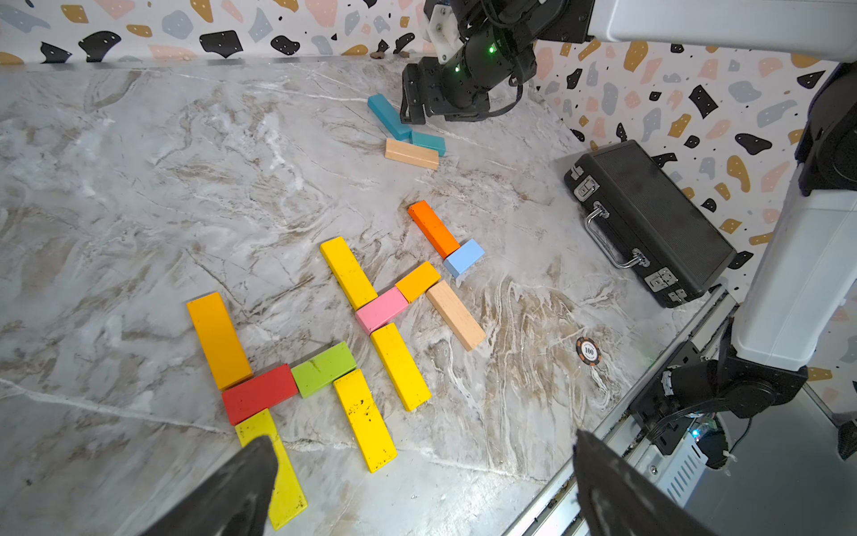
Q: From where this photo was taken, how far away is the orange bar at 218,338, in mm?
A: Approx. 295 mm
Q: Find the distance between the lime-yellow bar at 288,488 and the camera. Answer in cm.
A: Approx. 26.2 cm
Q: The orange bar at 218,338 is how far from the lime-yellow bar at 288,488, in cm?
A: Approx. 14.7 cm
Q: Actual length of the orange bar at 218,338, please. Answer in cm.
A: Approx. 9.3 cm
